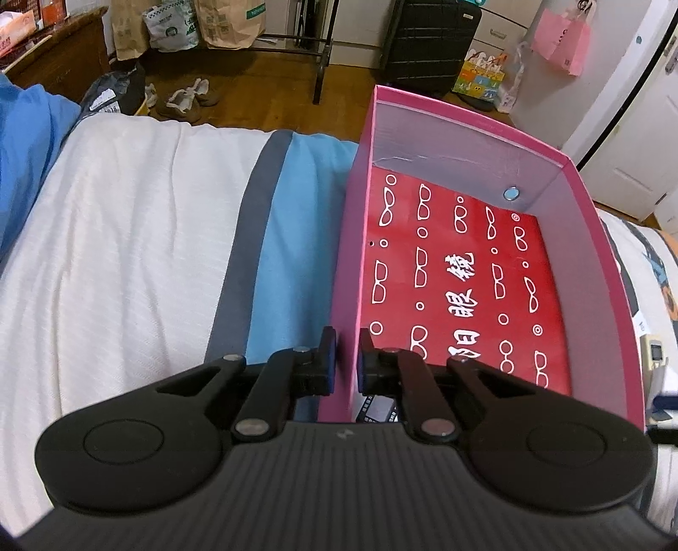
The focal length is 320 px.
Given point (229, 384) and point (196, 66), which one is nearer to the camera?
point (229, 384)

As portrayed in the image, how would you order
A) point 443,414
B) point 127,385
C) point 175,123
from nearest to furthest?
point 443,414 → point 127,385 → point 175,123

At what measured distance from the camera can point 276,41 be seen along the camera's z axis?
129.2 centimetres

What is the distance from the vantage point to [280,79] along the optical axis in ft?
4.005

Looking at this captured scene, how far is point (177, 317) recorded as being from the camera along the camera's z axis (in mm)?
221

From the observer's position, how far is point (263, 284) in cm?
25.0

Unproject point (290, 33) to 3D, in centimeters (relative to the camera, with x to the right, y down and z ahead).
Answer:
(-27.0, -118.4, 129.7)

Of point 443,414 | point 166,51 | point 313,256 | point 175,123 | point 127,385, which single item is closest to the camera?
point 443,414

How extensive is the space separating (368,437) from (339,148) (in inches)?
13.33

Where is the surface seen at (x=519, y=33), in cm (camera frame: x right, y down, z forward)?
(95.5, -124.2, 116.6)

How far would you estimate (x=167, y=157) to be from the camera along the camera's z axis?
0.304m

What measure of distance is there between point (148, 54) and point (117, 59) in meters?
0.261

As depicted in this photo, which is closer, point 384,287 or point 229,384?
point 229,384

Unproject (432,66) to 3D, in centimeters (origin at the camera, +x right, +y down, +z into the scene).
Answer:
(40.8, -90.2, 120.5)

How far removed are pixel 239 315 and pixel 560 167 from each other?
1.069 feet

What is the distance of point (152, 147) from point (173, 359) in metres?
0.256

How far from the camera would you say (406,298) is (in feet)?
0.758

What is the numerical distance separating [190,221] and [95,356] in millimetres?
151

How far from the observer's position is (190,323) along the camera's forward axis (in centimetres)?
22.1

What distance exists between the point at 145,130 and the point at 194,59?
133.3 centimetres

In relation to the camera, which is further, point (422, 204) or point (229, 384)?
point (422, 204)

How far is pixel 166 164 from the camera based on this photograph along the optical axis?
29.7cm

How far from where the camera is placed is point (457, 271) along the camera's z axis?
9.86 inches
